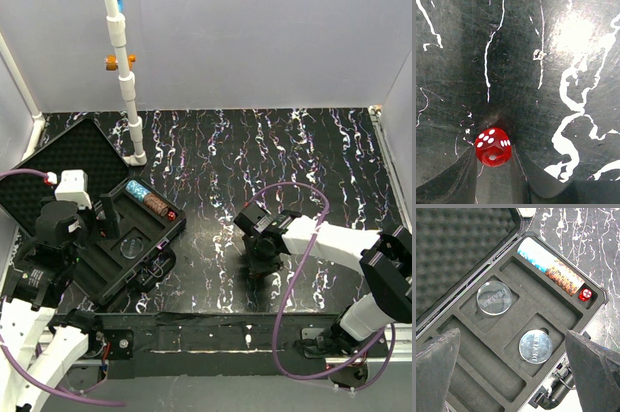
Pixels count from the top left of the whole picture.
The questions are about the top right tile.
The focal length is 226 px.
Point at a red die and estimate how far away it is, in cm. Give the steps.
Location: (493, 146)
Edge pixels: (486, 129), (499, 165)
Apparent size = sqrt((499 - 486)^2 + (165 - 129)^2) = 38 px
True size ≈ 2.4 cm
Depth = focal length * true size / apparent size = 226 * 2.4 / 38 = 14.3 cm
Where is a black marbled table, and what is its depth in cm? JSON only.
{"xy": [614, 71], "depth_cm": 11.4}
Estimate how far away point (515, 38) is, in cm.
10.7
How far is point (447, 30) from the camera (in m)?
0.108
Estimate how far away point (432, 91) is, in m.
0.130
